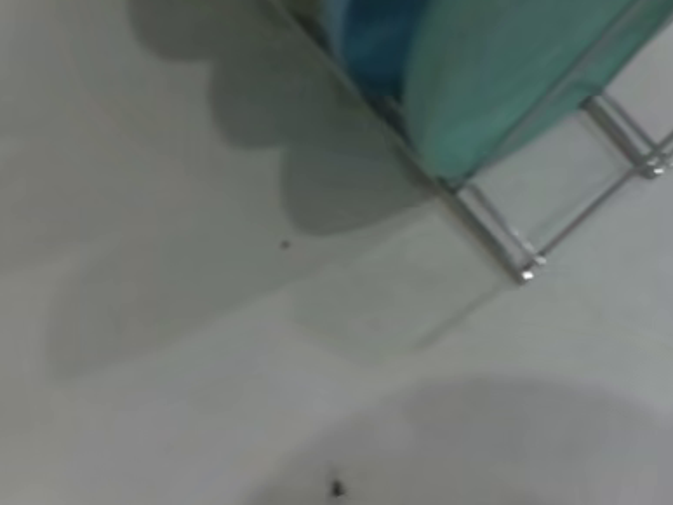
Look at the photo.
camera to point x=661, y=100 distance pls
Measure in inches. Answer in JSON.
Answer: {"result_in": 17.0}
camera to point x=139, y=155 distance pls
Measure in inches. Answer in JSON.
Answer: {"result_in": 12.9}
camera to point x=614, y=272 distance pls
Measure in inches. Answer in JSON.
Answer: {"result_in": 14.9}
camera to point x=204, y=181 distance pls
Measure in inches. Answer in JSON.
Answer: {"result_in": 13.0}
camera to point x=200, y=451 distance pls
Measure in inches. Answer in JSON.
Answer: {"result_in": 11.4}
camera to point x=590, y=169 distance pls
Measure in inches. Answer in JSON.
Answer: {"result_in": 15.7}
